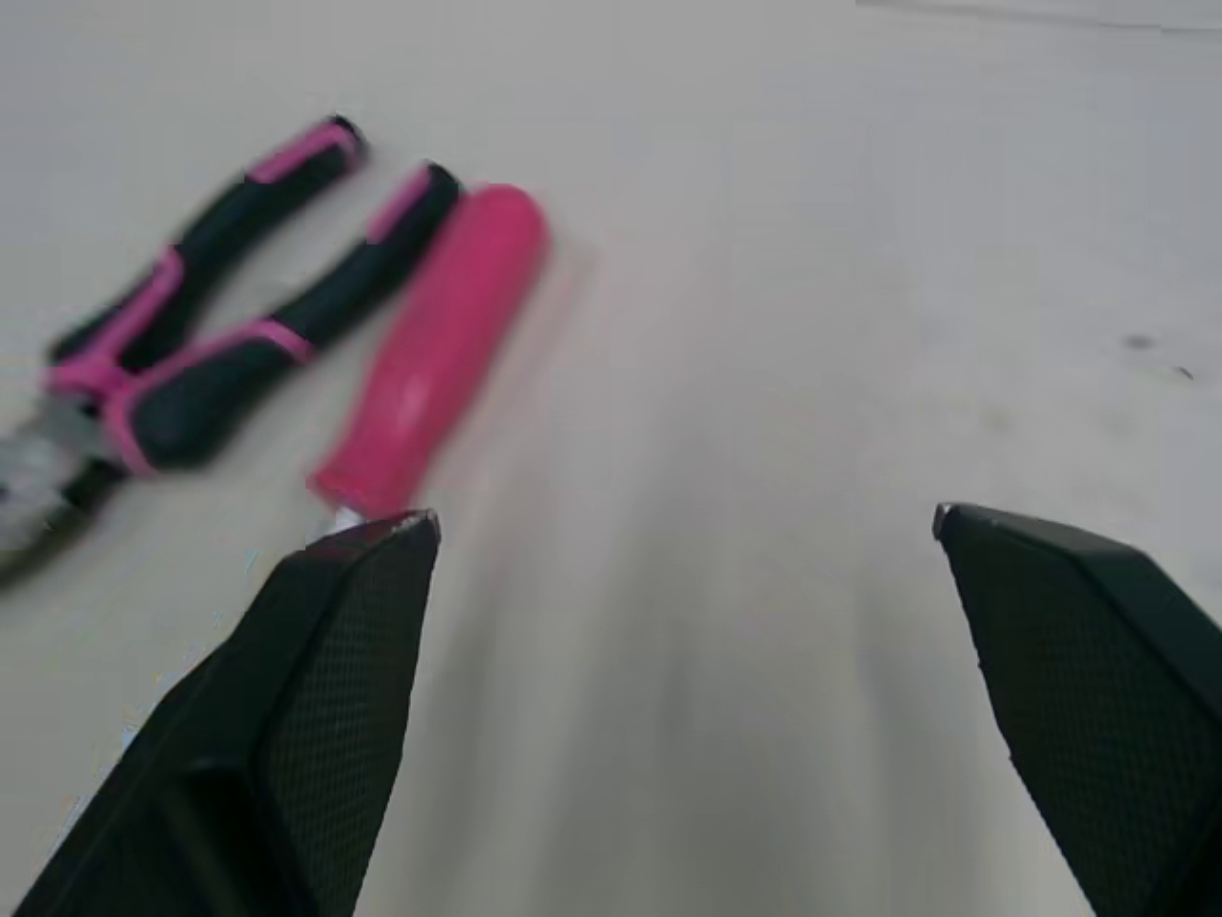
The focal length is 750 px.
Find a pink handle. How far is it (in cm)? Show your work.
Location: (468, 291)
Edge pixels: (392, 328), (483, 376)
Apparent span = √((483 − 392)² + (376 − 328)²) = 103 px
Actual span ≈ 2.1 cm
Depth = focal length × actual span ÷ apparent span = 750 × 2.1 ÷ 103 = 15.3 cm
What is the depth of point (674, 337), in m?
0.169
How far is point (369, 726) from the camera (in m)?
0.074
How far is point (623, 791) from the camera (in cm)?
12.7
